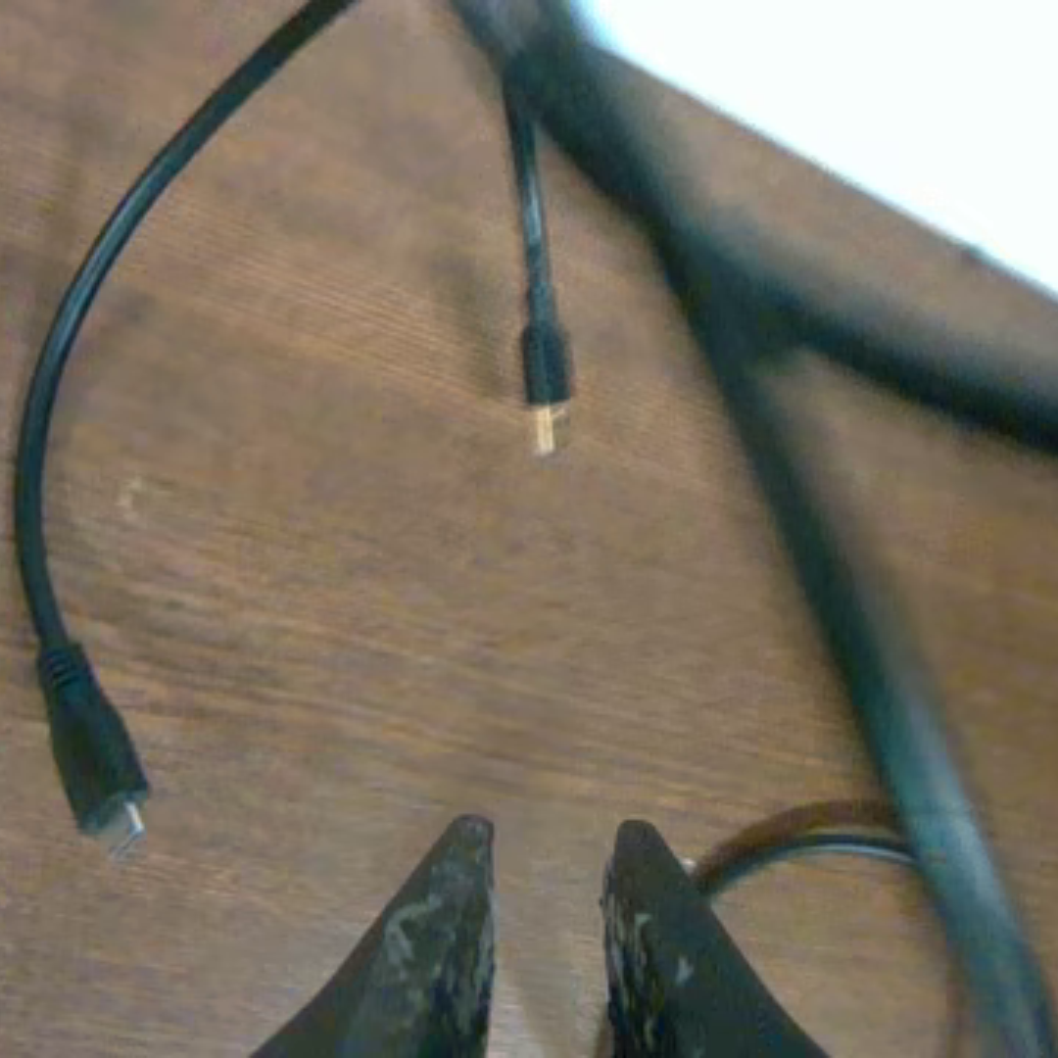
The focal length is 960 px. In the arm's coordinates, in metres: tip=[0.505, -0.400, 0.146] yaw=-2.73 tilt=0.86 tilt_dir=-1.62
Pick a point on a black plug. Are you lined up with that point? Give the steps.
Black plug: at (95, 759)
Where the gripper would land if it went straight down: (273, 834)
Gap right in the picture ≈ -0.040 m
Gap up in the picture ≈ 0.016 m
Picture right, in the arm's axes = (cos(yaw), sin(yaw)) = (cos(-2.73), sin(-2.73)) = (-0.916, -0.400)
Picture up, in the arm's axes = (-sin(yaw), cos(yaw)) = (0.400, -0.916)
Move = gap right × picture right + gap up × picture up = -0.040 × (-0.916, -0.400) + 0.016 × (0.400, -0.916) = (0.043, 0.001) m
New position = tip + move = (0.505, -0.400) + (0.043, 0.001) = (0.548, -0.399) m
Distance to move = √(0.043² + 0.001²) = 0.043 m
Lined up (within 0.02 m)? 0.043 ≥ 0.02, so no
